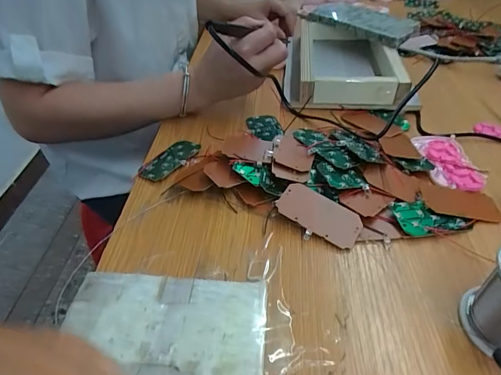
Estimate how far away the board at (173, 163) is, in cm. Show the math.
Edges: (144, 179), (195, 143)
Actual size ≈ 6.7 cm
Size in the image = √((195 − 144)² + (179 − 143)²) = 62 px
Focal length ≈ 360 px
Distance = focal length × actual size ÷ size in the image = 360 × 6.7 ÷ 62 = 38.9 cm
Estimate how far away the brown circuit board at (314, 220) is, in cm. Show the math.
Edges: (281, 194), (358, 236)
Actual size ≈ 7.8 cm
Size in the image = √((358 − 281)² + (236 − 194)²) = 88 px
Distance = focal length × actual size ÷ size in the image = 360 × 7.8 ÷ 88 = 31.9 cm
